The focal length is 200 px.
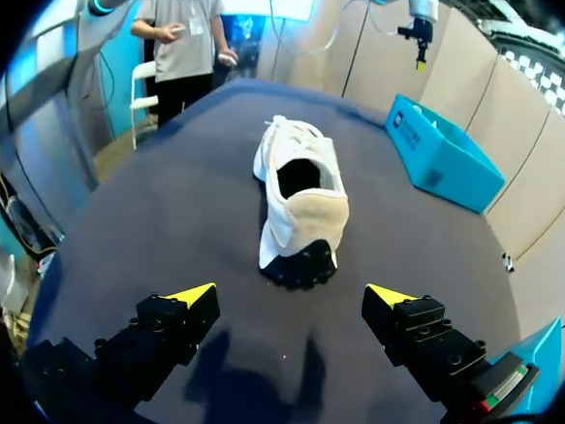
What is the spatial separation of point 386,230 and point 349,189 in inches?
3.95

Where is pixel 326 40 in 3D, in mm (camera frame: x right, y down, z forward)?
(368, -1545, 1322)

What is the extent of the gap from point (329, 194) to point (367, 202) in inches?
8.57

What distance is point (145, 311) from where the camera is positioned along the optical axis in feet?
0.215

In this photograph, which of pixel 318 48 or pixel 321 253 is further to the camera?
pixel 318 48

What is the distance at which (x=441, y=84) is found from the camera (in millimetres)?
1113

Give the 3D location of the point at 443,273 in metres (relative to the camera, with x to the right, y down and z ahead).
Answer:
(0.272, 0.104, 0.256)

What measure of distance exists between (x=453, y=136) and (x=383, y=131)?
33.4 centimetres

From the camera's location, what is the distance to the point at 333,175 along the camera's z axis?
0.198 m

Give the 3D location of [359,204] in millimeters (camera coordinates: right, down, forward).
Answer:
(131, -14, 334)

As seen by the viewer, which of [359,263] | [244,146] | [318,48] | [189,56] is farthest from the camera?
[318,48]

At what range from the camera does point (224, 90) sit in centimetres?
64.9

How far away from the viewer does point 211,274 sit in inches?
8.68

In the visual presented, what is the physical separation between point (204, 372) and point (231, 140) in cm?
41.1

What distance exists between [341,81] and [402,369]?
2.004 meters

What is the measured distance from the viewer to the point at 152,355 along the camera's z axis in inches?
1.79

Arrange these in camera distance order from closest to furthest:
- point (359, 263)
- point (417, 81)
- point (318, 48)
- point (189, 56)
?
point (359, 263), point (189, 56), point (417, 81), point (318, 48)

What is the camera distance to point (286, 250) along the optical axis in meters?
0.189

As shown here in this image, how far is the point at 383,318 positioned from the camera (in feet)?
0.248

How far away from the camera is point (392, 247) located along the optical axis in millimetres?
280

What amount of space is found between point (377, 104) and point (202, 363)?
6.632ft

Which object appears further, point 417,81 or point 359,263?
point 417,81

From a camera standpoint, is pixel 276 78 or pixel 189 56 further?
pixel 276 78
